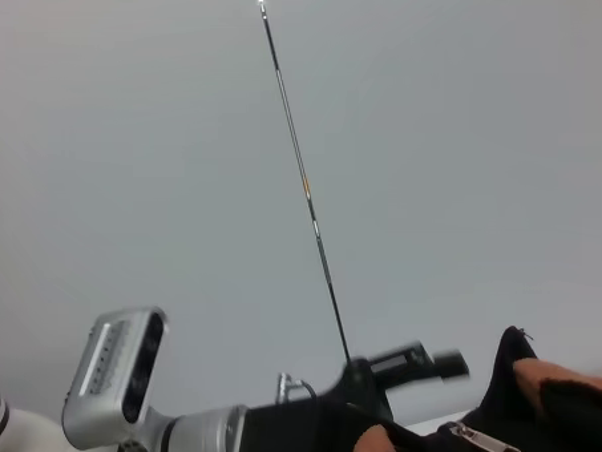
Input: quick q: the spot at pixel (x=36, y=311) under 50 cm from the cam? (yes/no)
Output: no
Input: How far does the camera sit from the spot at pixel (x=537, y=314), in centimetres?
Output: ~85.2 cm
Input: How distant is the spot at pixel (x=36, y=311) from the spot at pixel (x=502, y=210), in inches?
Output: ~19.5 in
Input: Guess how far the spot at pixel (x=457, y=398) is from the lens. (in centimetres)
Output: ~85.8 cm
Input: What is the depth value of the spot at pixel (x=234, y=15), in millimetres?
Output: ~812 mm
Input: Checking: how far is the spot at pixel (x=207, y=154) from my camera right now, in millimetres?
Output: ~828 mm
